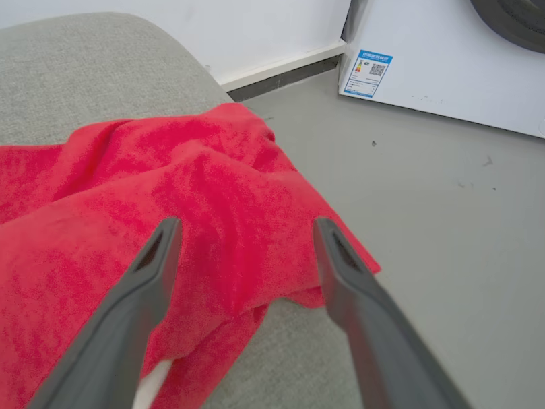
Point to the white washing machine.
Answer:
(485,84)

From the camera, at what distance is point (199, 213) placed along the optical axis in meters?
0.140

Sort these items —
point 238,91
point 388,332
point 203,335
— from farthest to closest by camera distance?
point 238,91, point 203,335, point 388,332

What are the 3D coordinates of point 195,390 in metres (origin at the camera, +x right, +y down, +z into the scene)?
(-0.033, 0.081, 0.138)

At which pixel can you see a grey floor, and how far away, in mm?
[485,253], 694 mm

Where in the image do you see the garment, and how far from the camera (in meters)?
(13, 239), 0.121 meters

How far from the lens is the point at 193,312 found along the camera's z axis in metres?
0.126

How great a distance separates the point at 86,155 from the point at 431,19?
2.793 feet

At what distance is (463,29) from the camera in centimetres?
72.8

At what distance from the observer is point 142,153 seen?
0.550 feet

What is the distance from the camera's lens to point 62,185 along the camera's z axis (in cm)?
15.4

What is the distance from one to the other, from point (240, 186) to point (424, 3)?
815 mm

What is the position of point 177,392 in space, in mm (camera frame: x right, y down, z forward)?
(-40, 79, 133)

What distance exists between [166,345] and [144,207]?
56mm

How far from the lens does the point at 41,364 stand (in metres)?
0.103

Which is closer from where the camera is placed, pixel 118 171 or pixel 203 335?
pixel 203 335

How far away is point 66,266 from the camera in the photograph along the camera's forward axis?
11.9 cm

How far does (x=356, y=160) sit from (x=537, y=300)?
0.444 meters

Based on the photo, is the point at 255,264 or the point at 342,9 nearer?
the point at 255,264

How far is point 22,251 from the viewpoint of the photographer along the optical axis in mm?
119

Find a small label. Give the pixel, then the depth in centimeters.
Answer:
[367, 75], 89.3 centimeters
